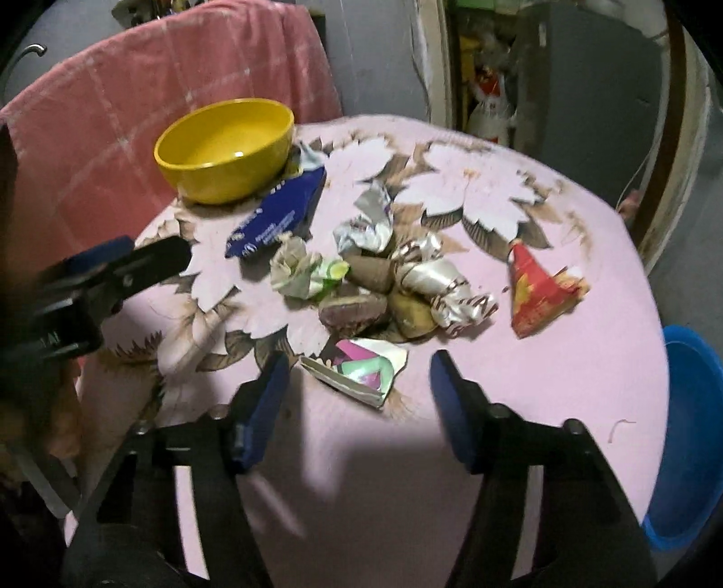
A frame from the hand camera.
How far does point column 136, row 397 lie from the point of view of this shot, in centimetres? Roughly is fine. Roughly 12 cm.
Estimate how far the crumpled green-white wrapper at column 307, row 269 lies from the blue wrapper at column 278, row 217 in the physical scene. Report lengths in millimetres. 63 mm
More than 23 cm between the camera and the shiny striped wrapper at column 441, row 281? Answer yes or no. No.
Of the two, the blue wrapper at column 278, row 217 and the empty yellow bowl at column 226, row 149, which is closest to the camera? The blue wrapper, by the look of it.
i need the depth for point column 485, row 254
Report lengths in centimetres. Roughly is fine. Its depth is about 16 cm.
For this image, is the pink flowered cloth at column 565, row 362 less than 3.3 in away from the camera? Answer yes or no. No.
